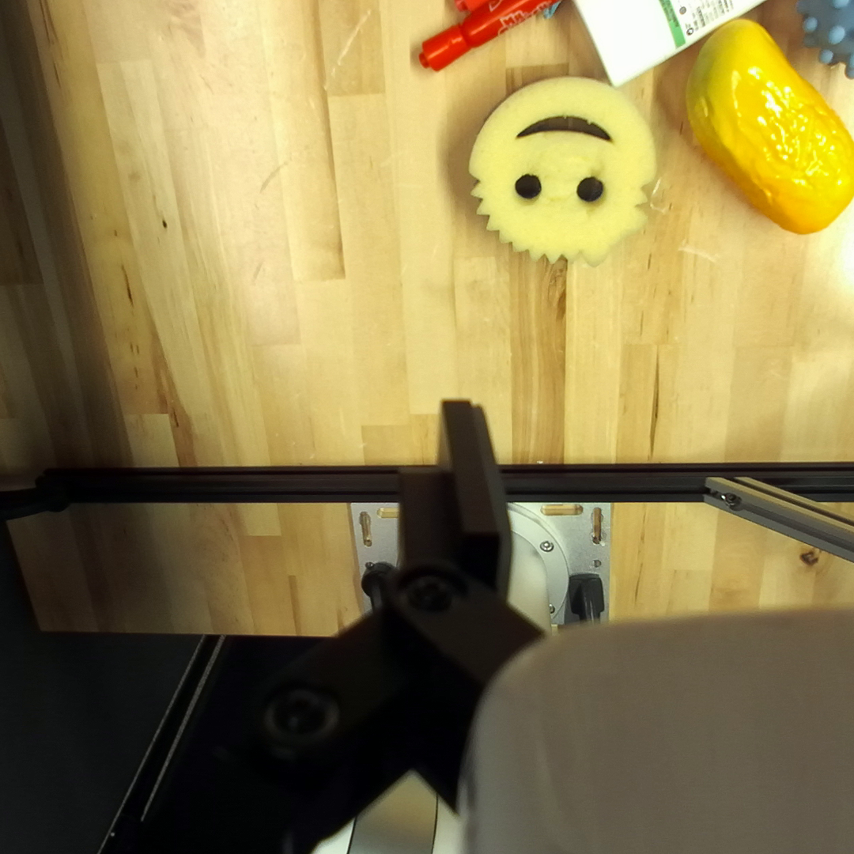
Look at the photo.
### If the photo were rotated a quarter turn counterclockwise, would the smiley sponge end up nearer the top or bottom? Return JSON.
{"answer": "top"}

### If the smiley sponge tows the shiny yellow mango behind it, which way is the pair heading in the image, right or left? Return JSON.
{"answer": "left"}

